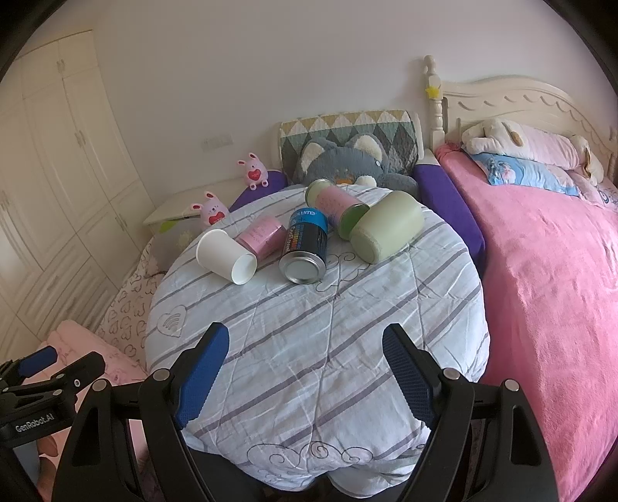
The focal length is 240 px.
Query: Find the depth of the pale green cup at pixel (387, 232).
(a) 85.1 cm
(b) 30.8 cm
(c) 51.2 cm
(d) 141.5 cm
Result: (b) 30.8 cm
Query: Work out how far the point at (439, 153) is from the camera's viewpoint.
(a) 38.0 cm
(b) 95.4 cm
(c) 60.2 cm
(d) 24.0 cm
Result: (b) 95.4 cm
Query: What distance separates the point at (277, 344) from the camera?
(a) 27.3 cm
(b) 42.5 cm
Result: (a) 27.3 cm
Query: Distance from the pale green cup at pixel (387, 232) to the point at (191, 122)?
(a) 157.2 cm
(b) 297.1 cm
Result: (a) 157.2 cm
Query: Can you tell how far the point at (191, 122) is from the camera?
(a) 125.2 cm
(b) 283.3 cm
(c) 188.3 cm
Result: (a) 125.2 cm
